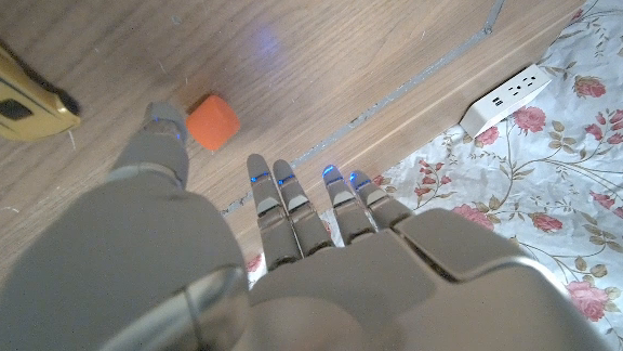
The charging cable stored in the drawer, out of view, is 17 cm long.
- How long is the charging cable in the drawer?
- 17 cm
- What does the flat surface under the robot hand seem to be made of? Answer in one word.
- Wood
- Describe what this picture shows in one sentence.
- A grey robotic hand with small blue lights on its fingers reaches over a wood-grain surface holding a small orange block and part of a yellow object, with a white power strip and a floral-patterned sheet off to the right.
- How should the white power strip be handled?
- Keep it dry and grip its casing, away from the sockets.
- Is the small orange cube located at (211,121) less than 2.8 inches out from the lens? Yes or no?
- no
